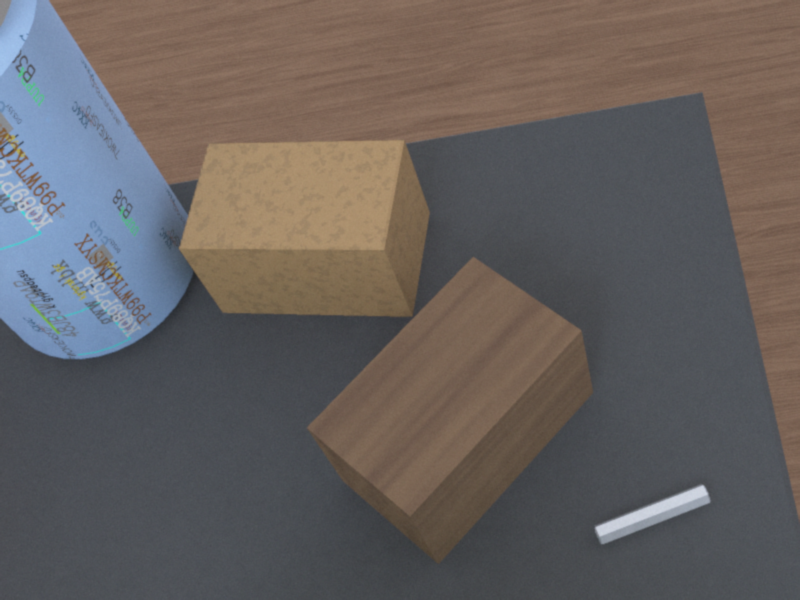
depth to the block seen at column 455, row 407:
337 millimetres
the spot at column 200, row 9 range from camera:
1837 millimetres
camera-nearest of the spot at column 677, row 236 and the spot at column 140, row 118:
the spot at column 677, row 236
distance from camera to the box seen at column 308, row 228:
377 millimetres
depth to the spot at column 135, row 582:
376 millimetres
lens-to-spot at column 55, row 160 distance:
346 millimetres
